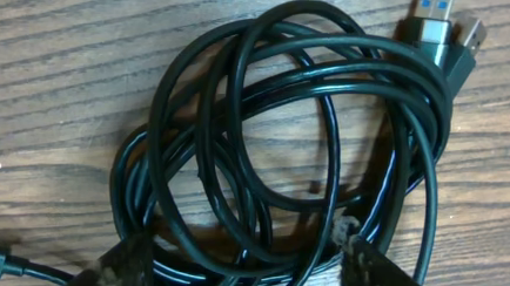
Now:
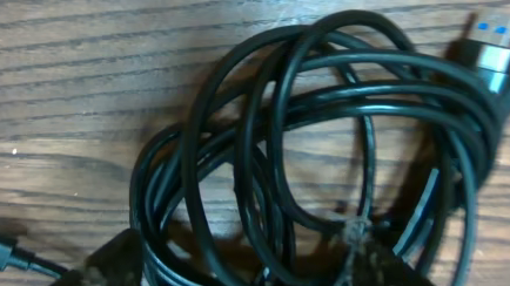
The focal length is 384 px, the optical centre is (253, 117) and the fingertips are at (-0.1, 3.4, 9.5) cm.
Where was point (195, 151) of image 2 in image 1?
[160, 149]
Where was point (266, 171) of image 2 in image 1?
[234, 160]
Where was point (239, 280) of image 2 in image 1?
[220, 263]
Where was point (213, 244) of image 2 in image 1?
[189, 233]
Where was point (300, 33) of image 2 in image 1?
[246, 27]
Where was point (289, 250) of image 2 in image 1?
[266, 232]
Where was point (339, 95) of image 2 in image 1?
[290, 80]
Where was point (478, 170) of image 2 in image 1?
[433, 139]
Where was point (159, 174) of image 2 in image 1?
[135, 173]
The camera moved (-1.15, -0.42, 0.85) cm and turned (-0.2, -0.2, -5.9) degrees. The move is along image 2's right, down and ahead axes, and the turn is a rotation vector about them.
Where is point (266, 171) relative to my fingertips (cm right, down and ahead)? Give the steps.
Match in image 1: (234, 160)
Lens distortion: small
Corrected for the turn = (234, 160) rotated by (0.2, 0.2, 5.9) degrees = (231, 157)
Parallax in x = 231 - 266 = -35 px
Pixels from centre = 231 - 253 = -22 px
Depth = (focal length × move right - pixels from centre × move ahead) / parallax = (384 × (-1.15) - (-22) × 0.85) / (-35) = (-441.6 - (-18.7)) / (-35) = -422.9 / (-35) = 12.1 cm
Right of the camera = (x - centre x) × depth / focal length = (266 - 253) × 12.1 / 384 = 0.4 cm
Down from the camera = (y - centre y) × depth / focal length = (171 - 117) × 12.1 / 384 = 1.7 cm
From the fingertips = (right, down, depth) - fingertips = (0.4, 1.7, 12.1) - (-0.1, 3.4, 9.5) = (0.5, -1.7, 2.6) cm
Would the fingertips close on that exact spot? no
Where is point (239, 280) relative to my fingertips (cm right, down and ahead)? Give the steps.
Match in image 1: (220, 263)
Lens distortion: small
Corrected for the turn = (220, 263) rotated by (0.2, 0.2, 5.9) degrees = (207, 257)
Parallax in x = 207 - 239 = -32 px
Pixels from centre = 207 - 253 = -46 px
Depth = (focal length × move right - pixels from centre × move ahead) / parallax = (384 × (-1.15) - (-46) × 0.85) / (-32) = (-441.6 - (-39.1)) / (-32) = -402.5 / (-32) = 12.6 cm
Right of the camera = (x - centre x) × depth / focal length = (239 - 253) × 12.6 / 384 = -0.5 cm
Down from the camera = (y - centre y) × depth / focal length = (280 - 117) × 12.6 / 384 = 5.3 cm
From the fingertips = (right, down, depth) - fingertips = (-0.5, 5.3, 12.6) - (-0.1, 3.4, 9.5) = (-0.4, 1.9, 3.1) cm
Would the fingertips close on that exact spot? no
